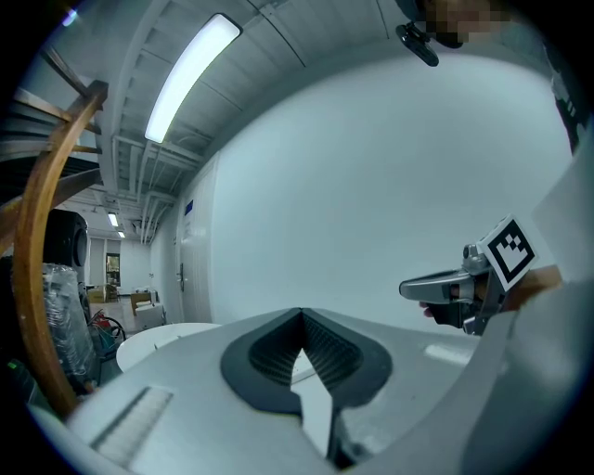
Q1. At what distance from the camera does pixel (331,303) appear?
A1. about 45.2 centimetres

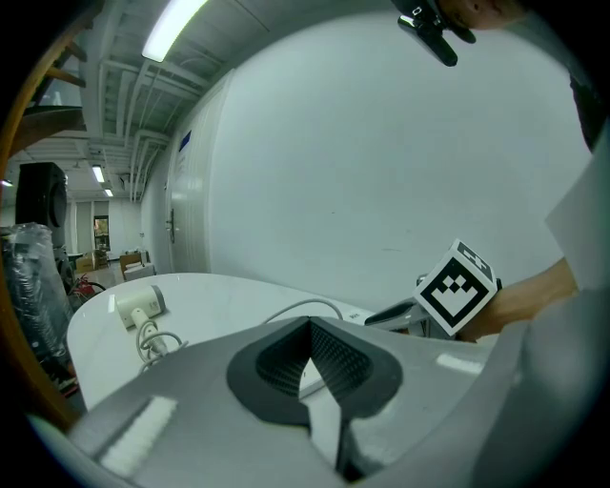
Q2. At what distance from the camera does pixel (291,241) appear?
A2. about 45.7 centimetres

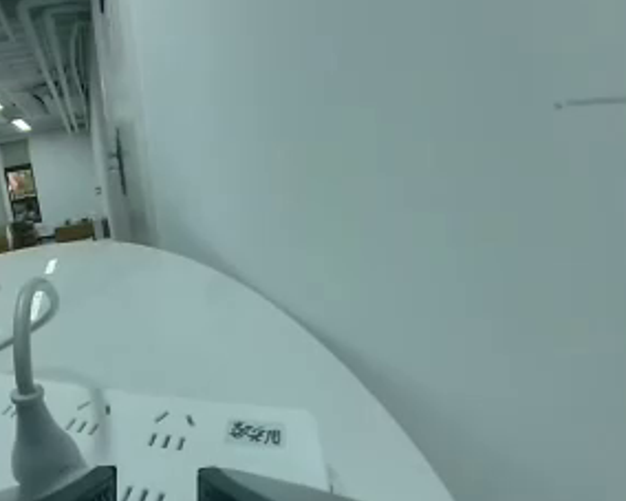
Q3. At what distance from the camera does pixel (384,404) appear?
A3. about 22.0 centimetres

